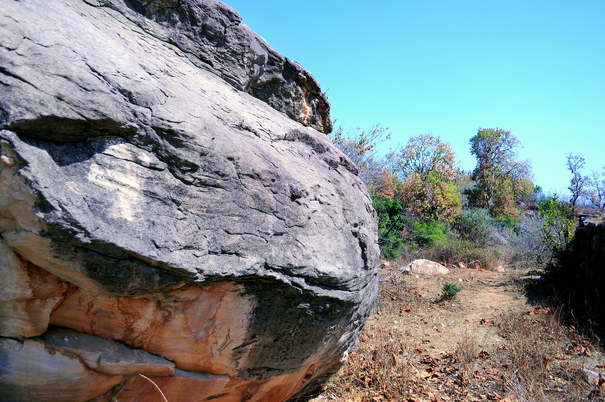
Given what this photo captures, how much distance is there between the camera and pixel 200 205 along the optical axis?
1.88 meters

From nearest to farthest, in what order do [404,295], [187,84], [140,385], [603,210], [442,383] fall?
[140,385]
[187,84]
[442,383]
[404,295]
[603,210]

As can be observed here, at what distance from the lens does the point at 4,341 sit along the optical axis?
64.0 inches

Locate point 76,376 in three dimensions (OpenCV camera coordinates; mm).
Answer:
(-1090, 845, 1738)

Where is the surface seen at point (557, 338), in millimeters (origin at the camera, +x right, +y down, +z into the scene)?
(3090, 1666, 4371)

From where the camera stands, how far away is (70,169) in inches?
61.5

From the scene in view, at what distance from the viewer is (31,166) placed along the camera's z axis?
4.66 feet

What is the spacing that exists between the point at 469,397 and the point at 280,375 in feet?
6.41

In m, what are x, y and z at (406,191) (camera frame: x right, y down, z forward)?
(3.60, -0.32, 12.48)

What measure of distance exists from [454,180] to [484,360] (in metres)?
12.4

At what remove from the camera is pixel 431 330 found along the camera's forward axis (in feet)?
16.6

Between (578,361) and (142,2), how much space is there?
5.37m

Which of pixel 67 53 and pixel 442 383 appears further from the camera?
pixel 442 383

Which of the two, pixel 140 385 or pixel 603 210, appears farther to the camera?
pixel 603 210

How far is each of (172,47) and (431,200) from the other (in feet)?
34.9

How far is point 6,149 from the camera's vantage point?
4.58ft

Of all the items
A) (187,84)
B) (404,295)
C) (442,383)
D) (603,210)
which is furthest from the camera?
(603,210)

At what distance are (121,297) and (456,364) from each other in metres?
3.53

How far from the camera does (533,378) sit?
324 centimetres

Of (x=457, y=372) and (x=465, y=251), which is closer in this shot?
(x=457, y=372)

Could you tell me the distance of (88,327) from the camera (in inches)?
69.8

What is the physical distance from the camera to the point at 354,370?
351cm

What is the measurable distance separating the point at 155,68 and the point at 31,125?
0.98 meters
